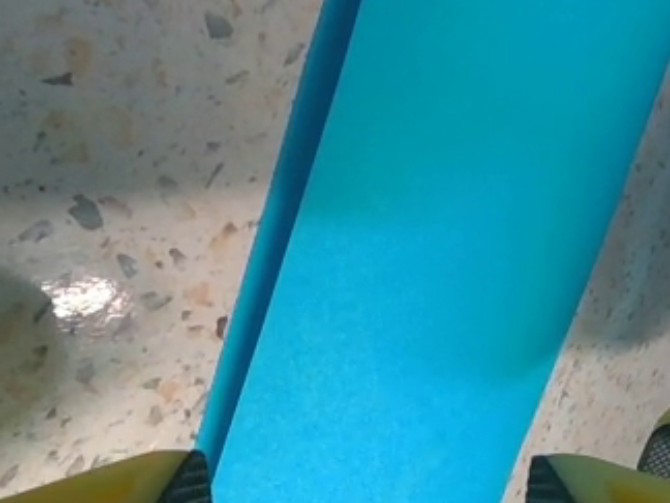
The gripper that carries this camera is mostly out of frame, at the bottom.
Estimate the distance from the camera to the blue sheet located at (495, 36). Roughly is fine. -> 5 inches from the camera.
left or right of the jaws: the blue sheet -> Hmm, right.
